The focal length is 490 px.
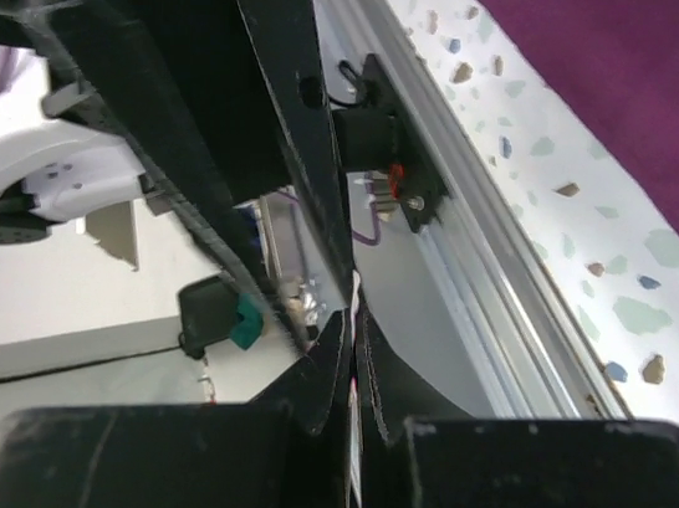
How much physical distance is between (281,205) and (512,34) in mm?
698

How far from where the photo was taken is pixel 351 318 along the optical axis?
5.29 inches

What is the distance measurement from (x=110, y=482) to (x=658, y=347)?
0.286m

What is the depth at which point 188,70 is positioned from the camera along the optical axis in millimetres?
131

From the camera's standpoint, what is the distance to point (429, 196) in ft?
1.445

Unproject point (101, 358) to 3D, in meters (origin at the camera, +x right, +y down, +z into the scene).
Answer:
(-1.281, 0.563, 2.660)

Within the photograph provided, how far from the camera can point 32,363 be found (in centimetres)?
254.7

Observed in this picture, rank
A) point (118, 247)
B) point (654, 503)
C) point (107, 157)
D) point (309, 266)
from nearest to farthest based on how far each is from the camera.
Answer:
point (654, 503) < point (107, 157) < point (309, 266) < point (118, 247)

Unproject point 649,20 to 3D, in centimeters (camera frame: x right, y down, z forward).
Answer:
(14.8, -11.2, 22.7)

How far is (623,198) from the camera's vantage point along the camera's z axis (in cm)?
25.8

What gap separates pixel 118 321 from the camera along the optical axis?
2517 mm

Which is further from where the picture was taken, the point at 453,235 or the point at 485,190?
the point at 453,235

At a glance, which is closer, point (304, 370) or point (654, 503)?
point (654, 503)

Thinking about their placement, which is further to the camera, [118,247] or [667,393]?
[118,247]

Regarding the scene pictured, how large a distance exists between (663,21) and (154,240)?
2797 mm

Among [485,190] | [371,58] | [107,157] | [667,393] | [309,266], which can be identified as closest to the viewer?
[667,393]

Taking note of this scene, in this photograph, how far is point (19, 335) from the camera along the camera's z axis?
2.417m

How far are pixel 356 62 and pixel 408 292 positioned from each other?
279 millimetres

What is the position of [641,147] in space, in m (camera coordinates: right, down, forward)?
(0.152, -0.054, 0.239)

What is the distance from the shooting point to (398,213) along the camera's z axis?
52.0 centimetres

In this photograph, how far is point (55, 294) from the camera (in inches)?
99.69

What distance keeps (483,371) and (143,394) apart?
2.554 m

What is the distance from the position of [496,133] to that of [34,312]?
8.886ft
